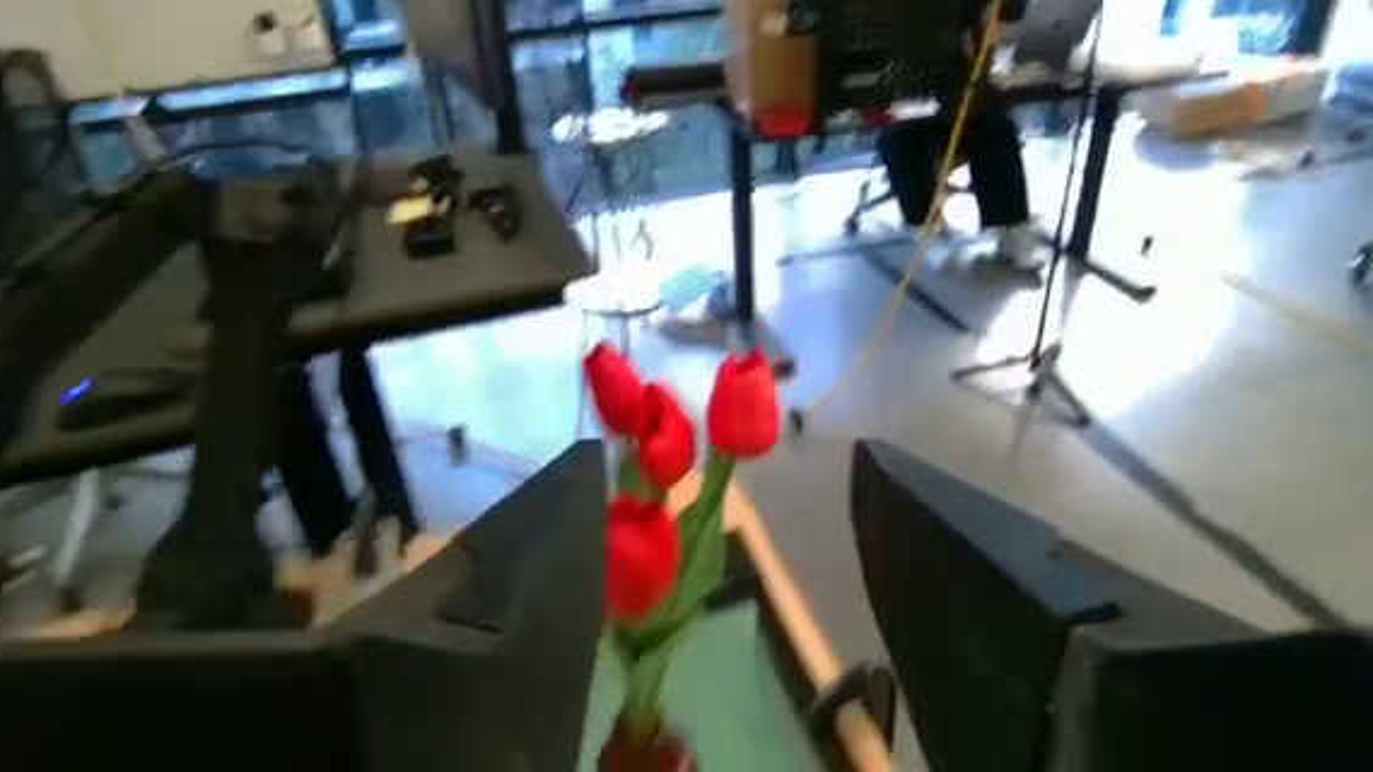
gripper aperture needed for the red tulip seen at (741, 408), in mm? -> That'd be about 29 mm.
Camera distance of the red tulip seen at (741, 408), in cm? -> Maybe 33.5 cm.
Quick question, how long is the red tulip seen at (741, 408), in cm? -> I'd put the red tulip seen at (741, 408) at 4.3 cm.
